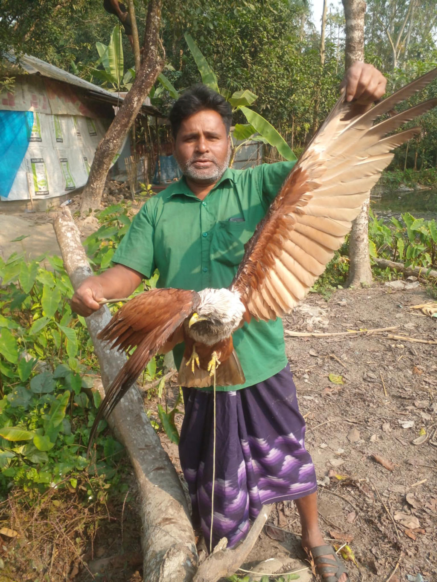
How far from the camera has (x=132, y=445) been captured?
7.79 ft

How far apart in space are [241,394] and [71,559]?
4.58 ft

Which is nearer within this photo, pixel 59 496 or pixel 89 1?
pixel 59 496

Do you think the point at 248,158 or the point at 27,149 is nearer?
the point at 27,149

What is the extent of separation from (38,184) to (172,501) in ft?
34.2

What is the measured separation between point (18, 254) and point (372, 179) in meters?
3.51

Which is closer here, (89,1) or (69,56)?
(89,1)

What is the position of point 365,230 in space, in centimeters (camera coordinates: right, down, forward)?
(202, -84, 545)

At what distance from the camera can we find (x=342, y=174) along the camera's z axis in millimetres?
1939

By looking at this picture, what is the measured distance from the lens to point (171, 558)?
64.8 inches

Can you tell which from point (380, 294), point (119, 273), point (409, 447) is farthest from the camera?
point (380, 294)

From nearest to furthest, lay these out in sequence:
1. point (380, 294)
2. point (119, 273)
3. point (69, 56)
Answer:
point (119, 273)
point (380, 294)
point (69, 56)

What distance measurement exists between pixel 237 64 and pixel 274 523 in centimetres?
1389

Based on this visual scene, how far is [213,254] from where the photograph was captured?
6.40 feet

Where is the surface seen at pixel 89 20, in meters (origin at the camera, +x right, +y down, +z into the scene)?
(-4.49, -9.46, 13.90)

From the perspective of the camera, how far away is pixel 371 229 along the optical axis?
20.7 feet

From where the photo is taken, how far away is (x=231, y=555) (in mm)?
1573

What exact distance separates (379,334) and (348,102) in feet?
10.3

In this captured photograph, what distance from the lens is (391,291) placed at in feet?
17.6

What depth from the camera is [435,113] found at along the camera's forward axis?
61.3ft

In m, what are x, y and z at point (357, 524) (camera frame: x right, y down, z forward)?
(0.83, 1.40, 2.38)

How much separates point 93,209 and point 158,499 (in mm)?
8159

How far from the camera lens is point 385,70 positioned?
25.0 meters
